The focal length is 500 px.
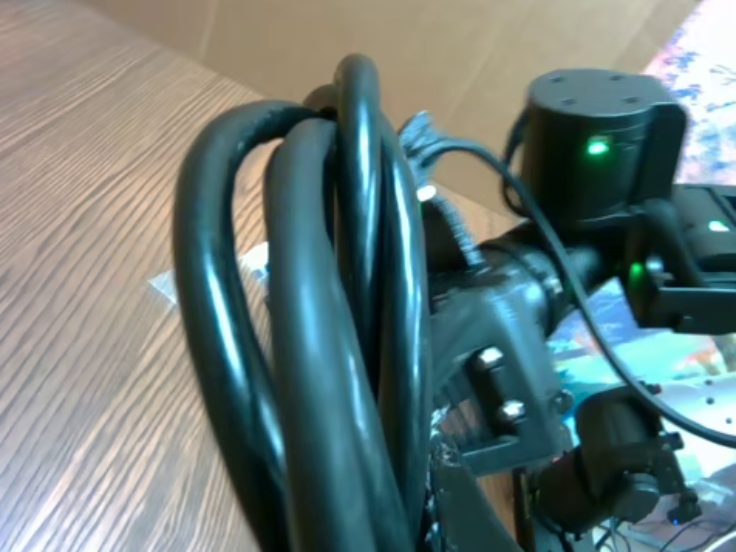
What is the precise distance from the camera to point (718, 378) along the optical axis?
1.196 feet

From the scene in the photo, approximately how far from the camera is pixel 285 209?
0.073 meters

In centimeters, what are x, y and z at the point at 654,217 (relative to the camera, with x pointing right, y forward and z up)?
(14.0, 23.3, 2.9)

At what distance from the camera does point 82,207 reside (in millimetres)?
503

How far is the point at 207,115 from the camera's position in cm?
70.8

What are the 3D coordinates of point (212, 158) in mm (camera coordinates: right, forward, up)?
(-24, 80, 18)

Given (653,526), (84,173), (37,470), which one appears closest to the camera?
(37,470)

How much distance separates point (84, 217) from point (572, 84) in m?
0.451

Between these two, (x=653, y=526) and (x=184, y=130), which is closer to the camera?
(x=184, y=130)

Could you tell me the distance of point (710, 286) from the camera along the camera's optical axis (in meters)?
0.227

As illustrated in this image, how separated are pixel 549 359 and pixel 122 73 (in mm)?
705

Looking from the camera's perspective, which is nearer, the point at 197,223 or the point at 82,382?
the point at 197,223

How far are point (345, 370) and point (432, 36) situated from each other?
747 millimetres

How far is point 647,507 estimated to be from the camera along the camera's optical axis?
1.180 feet

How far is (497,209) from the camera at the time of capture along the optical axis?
0.878 meters

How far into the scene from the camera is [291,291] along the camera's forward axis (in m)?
0.065

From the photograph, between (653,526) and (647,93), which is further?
(653,526)

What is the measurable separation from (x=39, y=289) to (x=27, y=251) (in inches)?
1.69

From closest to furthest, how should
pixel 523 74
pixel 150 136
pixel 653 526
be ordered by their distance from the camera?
pixel 150 136 < pixel 523 74 < pixel 653 526

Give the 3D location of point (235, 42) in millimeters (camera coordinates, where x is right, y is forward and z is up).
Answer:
(-195, 766, 348)

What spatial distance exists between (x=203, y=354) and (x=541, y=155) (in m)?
0.200

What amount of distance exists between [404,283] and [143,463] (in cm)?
35.1

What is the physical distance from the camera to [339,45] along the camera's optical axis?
29.25 inches
